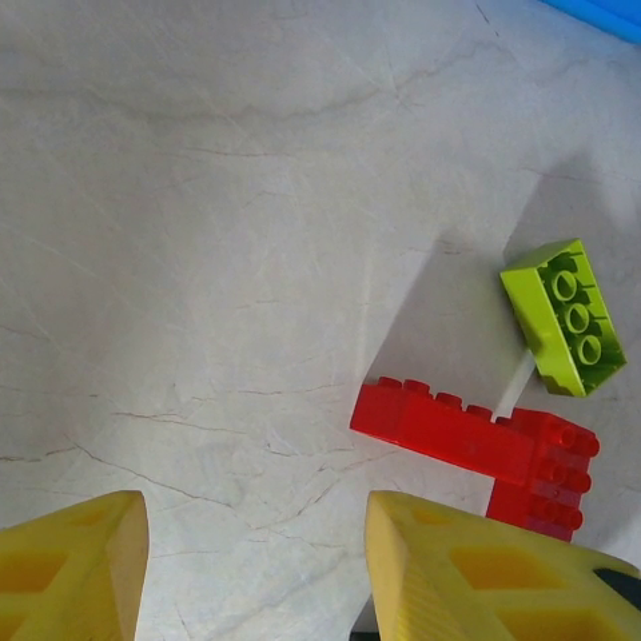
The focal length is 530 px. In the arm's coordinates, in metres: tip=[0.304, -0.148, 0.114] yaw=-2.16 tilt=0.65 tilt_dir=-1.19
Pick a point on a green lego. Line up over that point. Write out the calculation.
Green lego: at (550, 286)
Going straight down, the gripper lands at: (144, 444)
Gap right in the picture ≈ 0.170 m
Gap up in the picture ≈ 0.058 m
Picture right, in the arm's axes = (cos(yaw), sin(yaw)) = (cos(-2.16), sin(-2.16)) = (-0.556, -0.831)
Picture up, in the arm's axes = (-sin(yaw), cos(yaw)) = (0.831, -0.556)
Move = gap right * picture right + gap up * picture up = 0.170 * (-0.556, -0.831) + 0.058 * (0.831, -0.556) = (-0.046, -0.174) m
New position = tip + move = (0.304, -0.148) + (-0.046, -0.174) = (0.258, -0.322) m
Length of the move = sqrt((-0.046)^2 + (-0.174)^2) = 0.180 m
Lined up before moving (within 0.02 m)? 0.180 >= 0.02, so no
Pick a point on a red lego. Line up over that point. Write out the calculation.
Red lego: at (536, 454)
Going straight down, the gripper lands at: (144, 444)
Gap right in the picture ≈ 0.163 m
Gap up in the picture ≈ -0.014 m
Picture right, in the arm's axes = (cos(yaw), sin(yaw)) = (cos(-2.16), sin(-2.16)) = (-0.556, -0.831)
Picture up, in the arm's axes = (-sin(yaw), cos(yaw)) = (0.831, -0.556)
Move = gap right * picture right + gap up * picture up = 0.163 * (-0.556, -0.831) + (-0.014) * (0.831, -0.556) = (-0.102, -0.128) m
New position = tip + move = (0.304, -0.148) + (-0.102, -0.128) = (0.202, -0.276) m
Length of the move = sqrt((-0.102)^2 + (-0.128)^2) = 0.164 m
Lined up before moving (within 0.02 m)? 0.164 >= 0.02, so no
